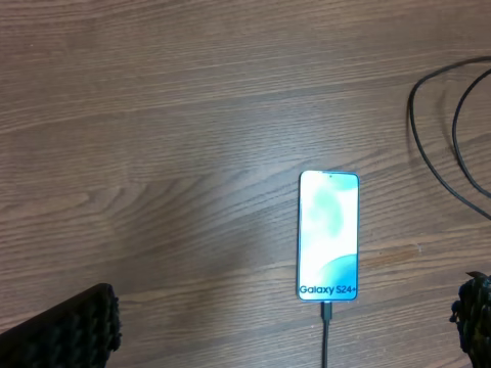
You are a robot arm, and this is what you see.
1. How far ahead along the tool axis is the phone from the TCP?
28.5 centimeters
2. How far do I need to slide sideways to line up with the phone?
right: 6.3 centimeters
